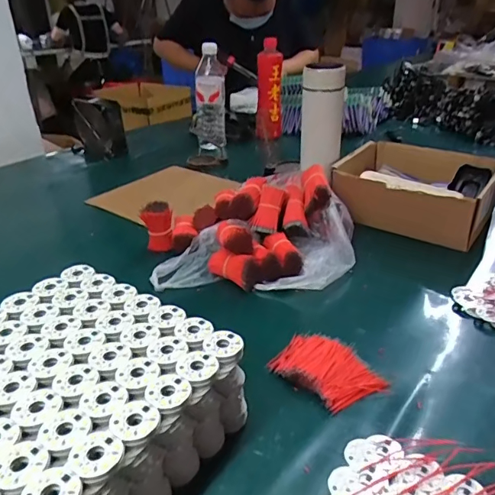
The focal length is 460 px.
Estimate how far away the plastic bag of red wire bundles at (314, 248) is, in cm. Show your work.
Edge pixels: (154, 269), (355, 262)
Physical size: about 28.4 cm
Size in pixels = sqrt((355 - 154)^2 + (269 - 262)^2) = 201 px
Distance from the camera = focal length * physical size / size in pixels = 460 * 28.4 / 201 = 65.0 cm
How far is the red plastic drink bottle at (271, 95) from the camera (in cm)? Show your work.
Edge pixels: (270, 37), (269, 140)
Physical size: about 25.3 cm
Size in pixels = sqrt((270 - 269)^2 + (140 - 37)^2) = 103 px
Distance from the camera = focal length * physical size / size in pixels = 460 * 25.3 / 103 = 113.0 cm
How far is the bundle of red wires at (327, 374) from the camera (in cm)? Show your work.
Edge pixels: (293, 336), (375, 393)
Physical size: about 9.8 cm
Size in pixels = sqrt((375 - 293)^2 + (393 - 336)^2) = 100 px
Distance from the camera = focal length * physical size / size in pixels = 460 * 9.8 / 100 = 45.1 cm
